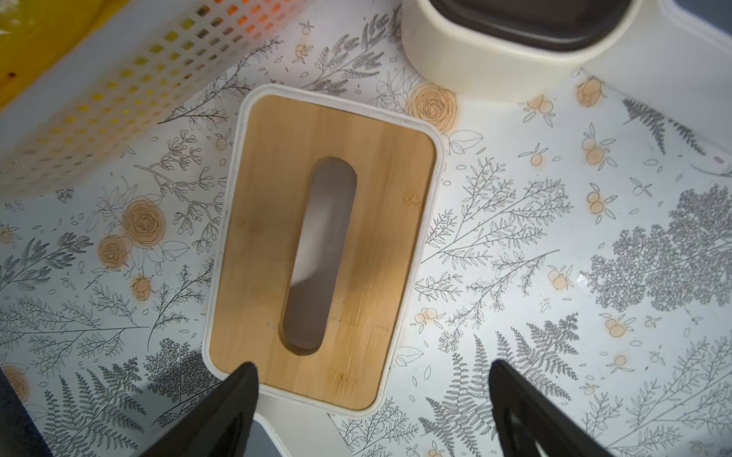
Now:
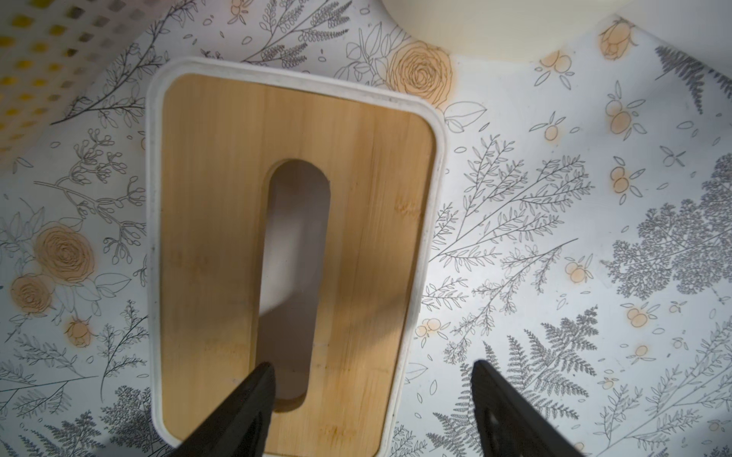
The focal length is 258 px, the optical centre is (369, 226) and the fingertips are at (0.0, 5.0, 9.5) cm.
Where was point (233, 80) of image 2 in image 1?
[299, 101]
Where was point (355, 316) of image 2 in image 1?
[366, 281]
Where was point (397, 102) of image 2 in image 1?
[410, 123]
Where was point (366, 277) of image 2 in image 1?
[377, 249]
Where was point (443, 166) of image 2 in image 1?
[441, 171]
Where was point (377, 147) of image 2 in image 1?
[393, 153]
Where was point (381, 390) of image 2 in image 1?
[381, 346]
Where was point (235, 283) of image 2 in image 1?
[280, 245]
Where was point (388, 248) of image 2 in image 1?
[395, 228]
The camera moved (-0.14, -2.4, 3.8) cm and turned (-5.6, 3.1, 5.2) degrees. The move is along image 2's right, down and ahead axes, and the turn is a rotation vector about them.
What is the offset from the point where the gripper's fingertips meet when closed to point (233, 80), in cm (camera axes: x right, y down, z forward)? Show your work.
In image 1: (299, 101)
Lens distortion: small
Without the rotation = (299, 101) rotated by (5.6, -3.1, -5.2) degrees = (266, 74)
Shift in x = 266 - 233 = 33 px
Pixels from centre = 266 - 369 = -103 px
Depth = (focal length * move right - pixels from centre * move ahead) / shift = (258 * (-0.14) - (-103) * 3.8) / 33 = (-36.12 - (-391.4)) / 33 = 355.28 / 33 = 10.8 cm
Right of the camera ≈ -5.7 cm
Down from the camera ≈ -5.8 cm
From the fingertips = (right, down, depth) - fingertips = (-5.7, -5.8, 10.8) - (0.0, 5.0, 9.5) = (-5.7, -10.8, 1.3) cm
Would closing now pinch that exact spot? no
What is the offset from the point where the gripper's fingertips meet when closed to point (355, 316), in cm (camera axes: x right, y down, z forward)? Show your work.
In image 1: (366, 281)
Lens distortion: small
Without the rotation = (366, 281) rotated by (5.6, -3.1, -5.2) degrees = (356, 256)
Shift in y = 256 - 316 = -60 px
Pixels from centre = 256 - 226 = 30 px
Depth = (focal length * move down - pixels from centre * move ahead) / shift = (258 * (-2.4) - 30 * 3.8) / (-60) = (-619.2 - 114) / (-60) = -733.2 / (-60) = 12.2 cm
Right of the camera ≈ -0.7 cm
Down from the camera ≈ 4.0 cm
From the fingertips = (right, down, depth) - fingertips = (-0.7, 4.0, 12.2) - (0.0, 5.0, 9.5) = (-0.7, -1.0, 2.7) cm
Would closing now pinch that exact spot? no
